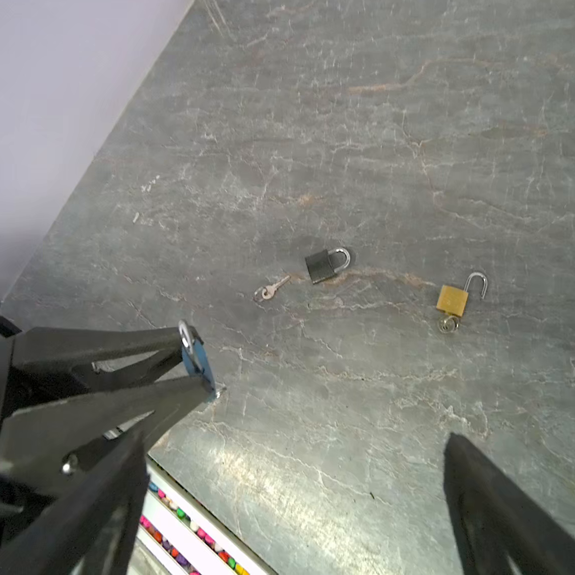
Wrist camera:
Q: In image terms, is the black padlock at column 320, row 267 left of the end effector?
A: no
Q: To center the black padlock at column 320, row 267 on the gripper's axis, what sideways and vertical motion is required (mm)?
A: The alignment correction needed for the black padlock at column 320, row 267 in the gripper's own frame is 35 mm right and 94 mm down.
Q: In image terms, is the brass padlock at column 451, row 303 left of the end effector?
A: no
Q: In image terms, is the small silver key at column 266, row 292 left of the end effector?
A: yes
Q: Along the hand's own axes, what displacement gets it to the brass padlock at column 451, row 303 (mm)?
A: It's 160 mm right, 99 mm down and 220 mm forward in the gripper's frame.
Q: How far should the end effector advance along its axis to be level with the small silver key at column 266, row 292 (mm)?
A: 292 mm along the approach axis.
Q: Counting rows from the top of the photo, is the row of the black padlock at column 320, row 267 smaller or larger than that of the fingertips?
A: The row number is smaller for the black padlock at column 320, row 267.
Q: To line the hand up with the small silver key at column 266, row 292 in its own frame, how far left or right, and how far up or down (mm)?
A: Shift 29 mm left and 130 mm down.
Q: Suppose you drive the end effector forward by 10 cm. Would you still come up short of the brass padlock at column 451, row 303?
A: yes
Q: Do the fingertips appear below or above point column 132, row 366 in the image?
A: The fingertips appear below point column 132, row 366 in the image.
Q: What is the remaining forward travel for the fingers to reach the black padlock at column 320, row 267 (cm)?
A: 28.4 cm along the approach axis.
